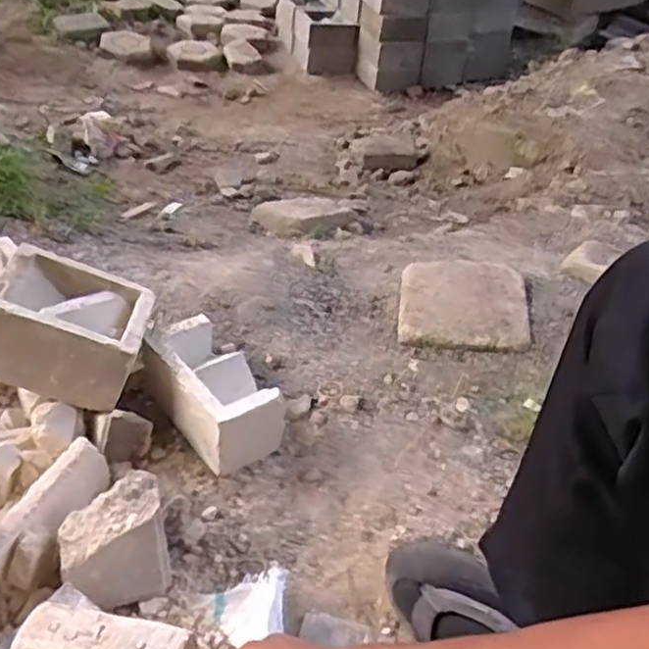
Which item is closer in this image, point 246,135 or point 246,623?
point 246,623

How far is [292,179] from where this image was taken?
199.2 centimetres

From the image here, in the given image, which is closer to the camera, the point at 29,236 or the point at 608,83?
the point at 29,236

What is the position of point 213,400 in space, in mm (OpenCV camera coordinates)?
(-138, 94, 855)

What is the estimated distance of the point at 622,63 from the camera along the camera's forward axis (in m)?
2.041

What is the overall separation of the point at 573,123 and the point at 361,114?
2.862ft

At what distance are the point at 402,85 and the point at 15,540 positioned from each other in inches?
89.86

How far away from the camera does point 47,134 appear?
6.587 feet

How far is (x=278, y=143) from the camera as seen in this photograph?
7.184 ft

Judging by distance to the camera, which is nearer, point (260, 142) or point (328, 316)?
point (328, 316)

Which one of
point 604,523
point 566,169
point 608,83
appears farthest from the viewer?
point 608,83

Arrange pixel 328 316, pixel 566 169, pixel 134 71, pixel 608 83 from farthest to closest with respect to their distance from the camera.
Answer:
pixel 134 71 → pixel 608 83 → pixel 566 169 → pixel 328 316

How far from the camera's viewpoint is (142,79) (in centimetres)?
249.4

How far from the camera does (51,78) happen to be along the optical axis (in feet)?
7.642

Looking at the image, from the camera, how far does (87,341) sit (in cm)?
83.6

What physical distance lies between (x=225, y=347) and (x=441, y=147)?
1257 millimetres

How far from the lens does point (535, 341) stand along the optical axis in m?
1.039

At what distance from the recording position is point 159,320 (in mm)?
1120

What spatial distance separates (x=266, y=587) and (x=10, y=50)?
235.8 centimetres

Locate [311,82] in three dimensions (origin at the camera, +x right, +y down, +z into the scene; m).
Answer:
(-0.051, -0.930, 2.603)

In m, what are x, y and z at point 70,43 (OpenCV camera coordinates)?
(-0.943, -1.041, 2.502)

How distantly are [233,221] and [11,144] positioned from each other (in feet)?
2.297

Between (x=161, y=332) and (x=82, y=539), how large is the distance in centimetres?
30.9
